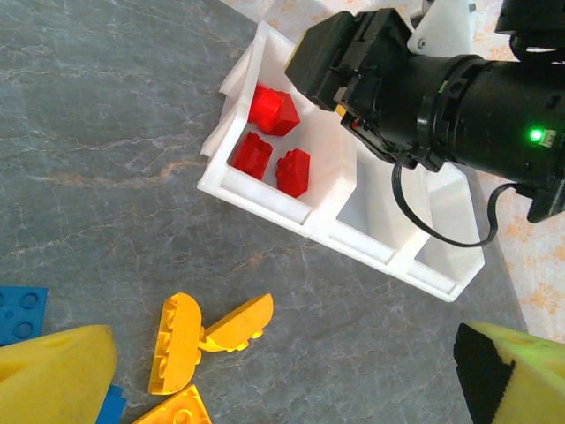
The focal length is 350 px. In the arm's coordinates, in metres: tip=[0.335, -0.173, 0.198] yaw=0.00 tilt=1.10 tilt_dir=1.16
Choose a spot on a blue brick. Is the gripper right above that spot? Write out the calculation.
Blue brick: at (22, 304)
Where the gripper would land: (108, 377)
Error right in the picture: about -0.058 m
Error up in the picture: about 0.034 m
Picture right, in the arm's axes = (cos(yaw), sin(yaw)) = (cos(0.00), sin(0.00)) = (1.000, 0.000)
Picture up, in the arm's axes = (-sin(yaw), cos(yaw)) = (0.000, 1.000)
Move = error right * picture right + error up * picture up = -0.058 * (1.000, 0.000) + 0.034 * (0.000, 1.000) = (-0.058, 0.034) m
New position = tip + move = (0.335, -0.173) + (-0.058, 0.034) = (0.277, -0.139) m
Length of the move = sqrt((-0.058)^2 + 0.034^2) = 0.067 m
Lined up (within 0.02 m)? 0.067 >= 0.02, so no
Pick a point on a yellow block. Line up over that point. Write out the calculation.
Yellow block: at (244, 324)
Where the gripper would land: (108, 377)
Error right in the picture: about 0.081 m
Error up in the picture: about 0.038 m
Picture right, in the arm's axes = (cos(yaw), sin(yaw)) = (cos(0.00), sin(0.00)) = (1.000, 0.000)
Picture up, in the arm's axes = (-sin(yaw), cos(yaw)) = (0.000, 1.000)
Move = error right * picture right + error up * picture up = 0.081 * (1.000, 0.000) + 0.038 * (0.000, 1.000) = (0.081, 0.038) m
New position = tip + move = (0.335, -0.173) + (0.081, 0.038) = (0.416, -0.135) m
Length of the move = sqrt(0.081^2 + 0.038^2) = 0.089 m
Lined up already (within 0.02 m)? 0.089 >= 0.02, so no
